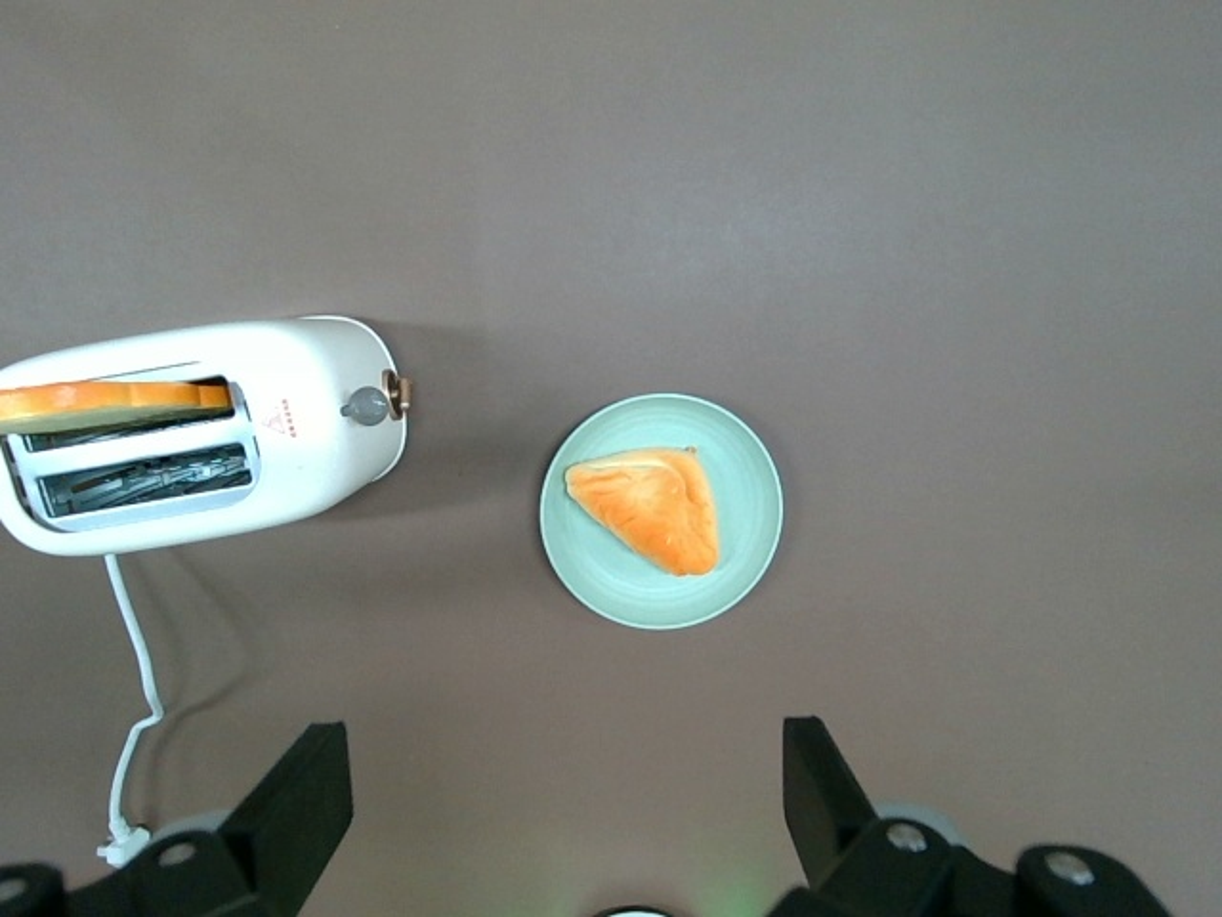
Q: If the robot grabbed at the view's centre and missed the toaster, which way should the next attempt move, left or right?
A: left
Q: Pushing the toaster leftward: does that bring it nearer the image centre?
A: no
